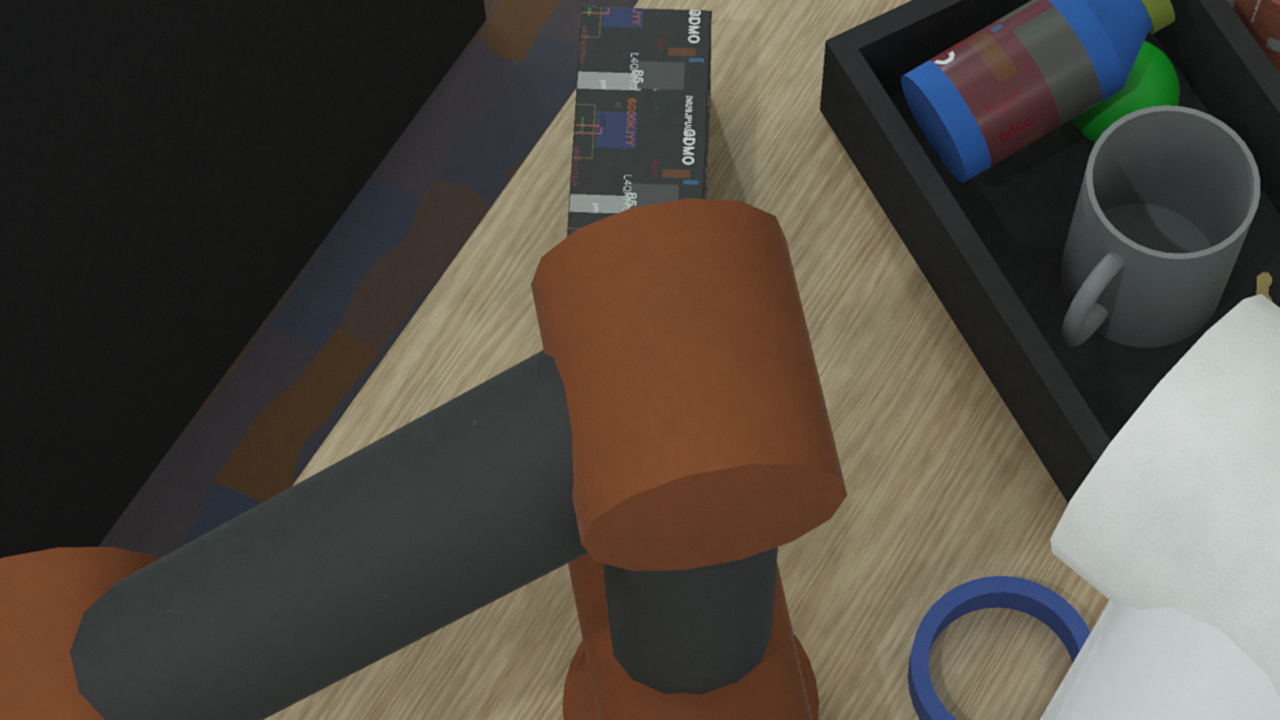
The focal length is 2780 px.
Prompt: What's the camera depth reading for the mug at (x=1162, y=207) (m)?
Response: Approximately 1.5 meters.

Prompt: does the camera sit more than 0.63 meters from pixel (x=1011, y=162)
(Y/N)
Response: Y

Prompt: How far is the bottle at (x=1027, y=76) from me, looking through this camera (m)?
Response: The depth is 1.4 meters.

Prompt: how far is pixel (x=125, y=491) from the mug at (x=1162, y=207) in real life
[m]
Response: approx 0.9 meters

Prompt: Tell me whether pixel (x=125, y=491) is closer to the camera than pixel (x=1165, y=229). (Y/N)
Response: N

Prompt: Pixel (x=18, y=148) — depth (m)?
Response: Estimated at 1.7 meters.

